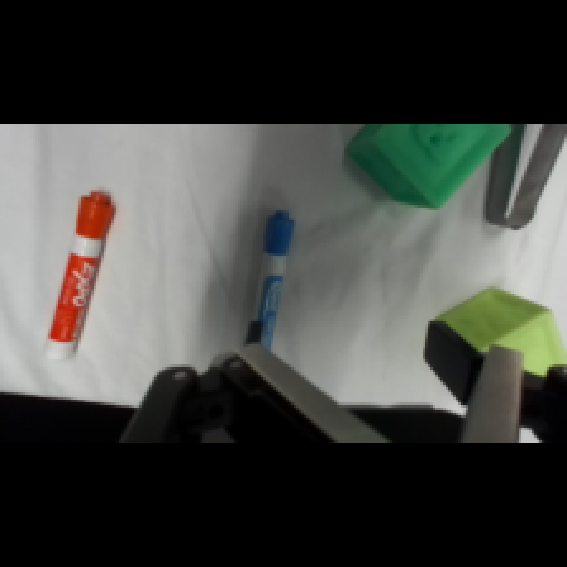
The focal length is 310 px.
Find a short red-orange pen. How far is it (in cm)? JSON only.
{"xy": [82, 274], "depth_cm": 20.7}
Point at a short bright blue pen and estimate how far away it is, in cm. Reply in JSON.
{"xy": [272, 282], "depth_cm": 21.5}
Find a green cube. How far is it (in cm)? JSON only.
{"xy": [423, 158], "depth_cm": 16.9}
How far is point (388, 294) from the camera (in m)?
0.244
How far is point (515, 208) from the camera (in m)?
0.217
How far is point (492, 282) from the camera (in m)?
0.249
